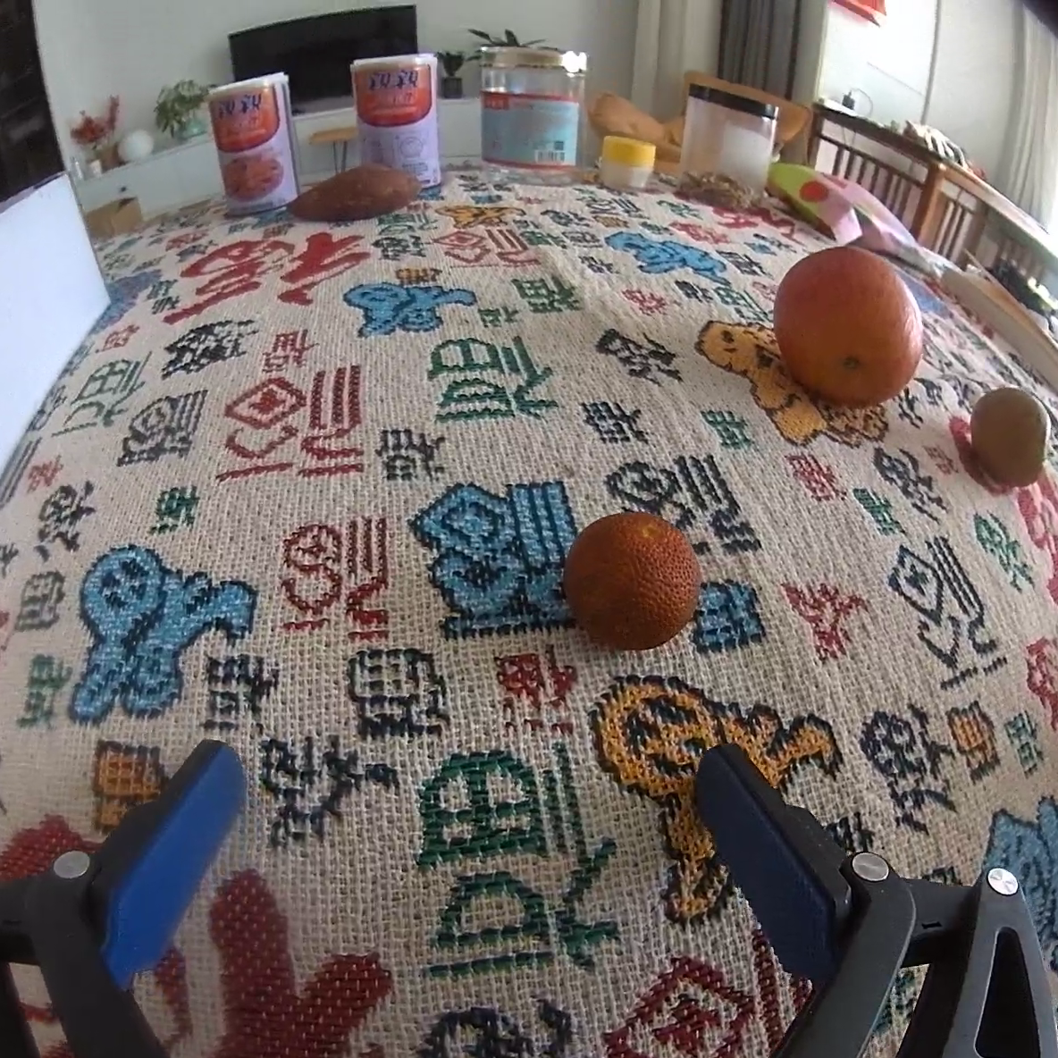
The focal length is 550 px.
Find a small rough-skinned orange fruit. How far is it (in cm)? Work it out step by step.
Location: (631, 570)
Endpoints: (631, 513), (631, 650)
Span in pixels = 650 − 513 = 137 px
Real span ≈ 2.9 cm
Depth = focal length × real span / span in pixels = 550 × 2.9 / 137 = 11.6 cm
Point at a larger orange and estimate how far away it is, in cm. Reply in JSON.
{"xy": [844, 312], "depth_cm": 14.7}
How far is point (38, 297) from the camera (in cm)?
18.3
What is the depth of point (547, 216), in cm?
30.0
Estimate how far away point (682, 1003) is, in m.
0.080
